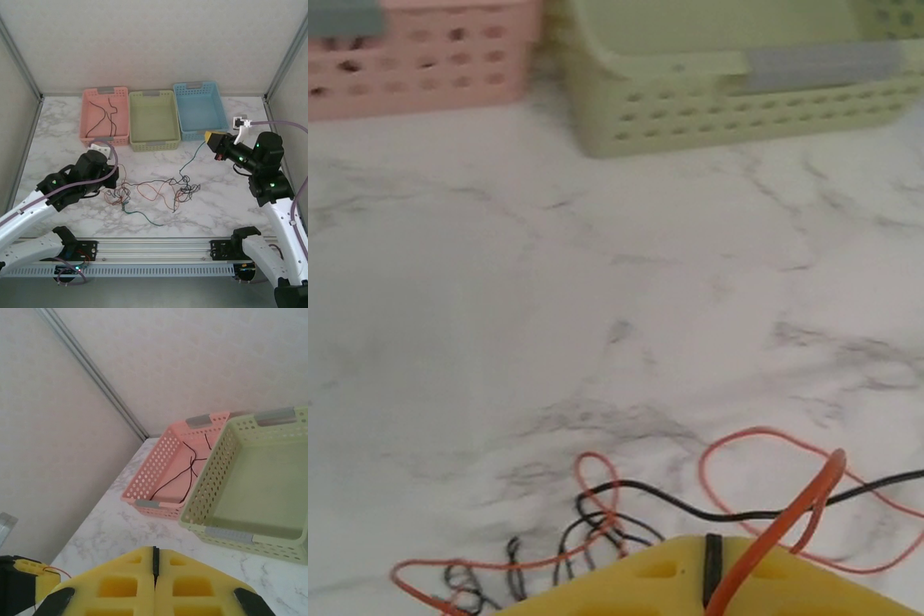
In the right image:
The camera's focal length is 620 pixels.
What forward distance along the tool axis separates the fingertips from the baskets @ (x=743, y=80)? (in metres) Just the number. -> 0.218
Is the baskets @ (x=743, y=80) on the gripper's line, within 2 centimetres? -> No
